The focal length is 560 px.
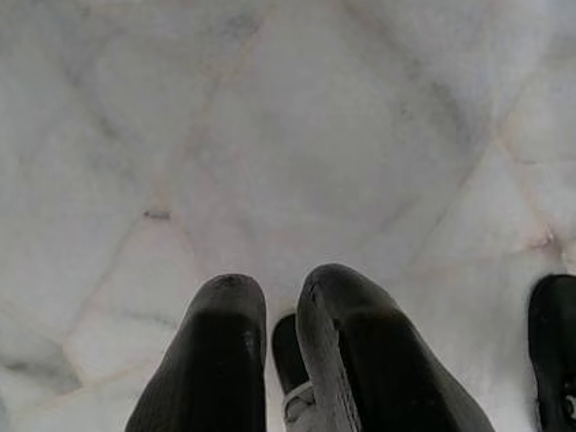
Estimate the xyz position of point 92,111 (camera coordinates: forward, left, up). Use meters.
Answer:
(0.707, 0.253, 0.135)

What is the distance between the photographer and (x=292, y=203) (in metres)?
0.680

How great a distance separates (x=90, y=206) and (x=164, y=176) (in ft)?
0.338

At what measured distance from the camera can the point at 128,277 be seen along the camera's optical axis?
679mm

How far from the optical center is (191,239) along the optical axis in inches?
26.80

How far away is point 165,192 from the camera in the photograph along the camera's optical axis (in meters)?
0.689

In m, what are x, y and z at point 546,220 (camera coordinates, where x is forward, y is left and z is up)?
(0.671, -0.300, -0.006)

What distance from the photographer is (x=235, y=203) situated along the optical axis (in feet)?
2.242

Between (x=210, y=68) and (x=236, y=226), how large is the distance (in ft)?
0.667

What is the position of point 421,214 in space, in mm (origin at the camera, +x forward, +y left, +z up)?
(674, -157, 0)

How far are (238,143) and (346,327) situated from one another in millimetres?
632

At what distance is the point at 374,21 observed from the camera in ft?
2.315

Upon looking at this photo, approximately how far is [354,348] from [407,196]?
0.624 meters

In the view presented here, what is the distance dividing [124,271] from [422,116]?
1.346 ft

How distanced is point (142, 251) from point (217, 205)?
11.1 cm

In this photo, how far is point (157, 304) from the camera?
67.3 cm

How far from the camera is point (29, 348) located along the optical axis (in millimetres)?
674

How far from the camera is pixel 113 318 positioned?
0.673m
